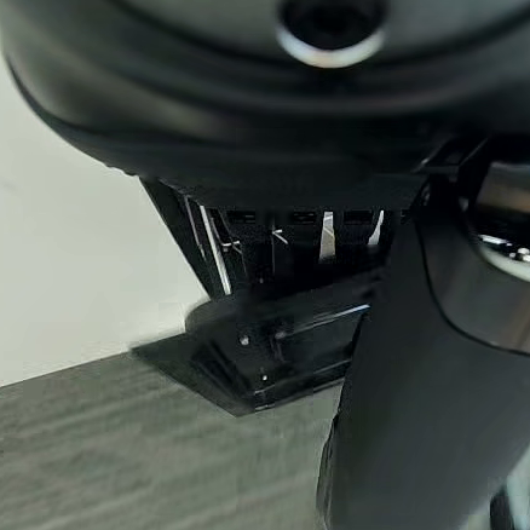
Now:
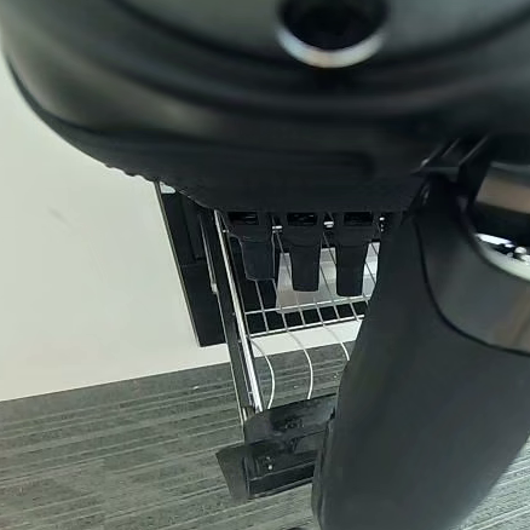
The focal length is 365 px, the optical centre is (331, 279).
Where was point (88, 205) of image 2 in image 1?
[36, 168]
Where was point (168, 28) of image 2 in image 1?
on the gripper
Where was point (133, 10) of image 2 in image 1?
on the gripper
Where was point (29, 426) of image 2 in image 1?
[64, 399]
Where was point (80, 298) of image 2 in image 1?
[74, 272]
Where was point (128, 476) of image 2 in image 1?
[168, 438]
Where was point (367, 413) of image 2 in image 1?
on the gripper
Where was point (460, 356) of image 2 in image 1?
on the gripper
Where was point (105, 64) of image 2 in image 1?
on the gripper
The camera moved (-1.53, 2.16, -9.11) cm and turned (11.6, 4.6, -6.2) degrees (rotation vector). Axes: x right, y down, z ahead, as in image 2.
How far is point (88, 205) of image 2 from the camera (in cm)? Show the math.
In image 1: (36, 168)
Lens distortion: small
Without the rotation = (36, 168) rotated by (-11.6, -4.6, 6.2) degrees = (11, 207)
Parallax in x = 11 - 88 = -77 px
Pixels from centre = 11 - 331 = -320 px
Depth = (focal length × move right - pixels from centre × move ahead) / parallax = (365 × (-1.53) - (-320) × (-9.11)) / (-77) = (-558.45 - 2915.2) / (-77) = -3473.65 / (-77) = 45.1 cm
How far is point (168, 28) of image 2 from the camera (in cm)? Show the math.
In image 1: it moves with the camera, so can't triangulate
Estimated depth ≈ 4.3 cm
